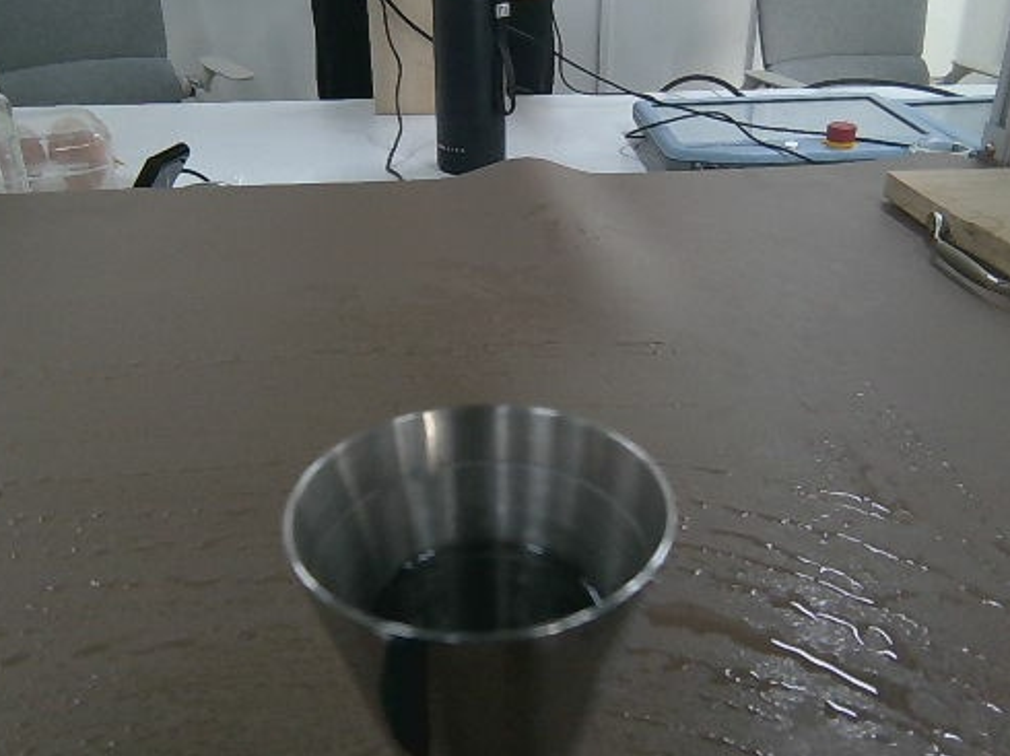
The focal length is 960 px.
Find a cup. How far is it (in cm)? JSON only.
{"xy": [473, 546], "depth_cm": 14.0}
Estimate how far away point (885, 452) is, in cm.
33.7
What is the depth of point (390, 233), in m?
0.526
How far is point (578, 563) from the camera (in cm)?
13.5
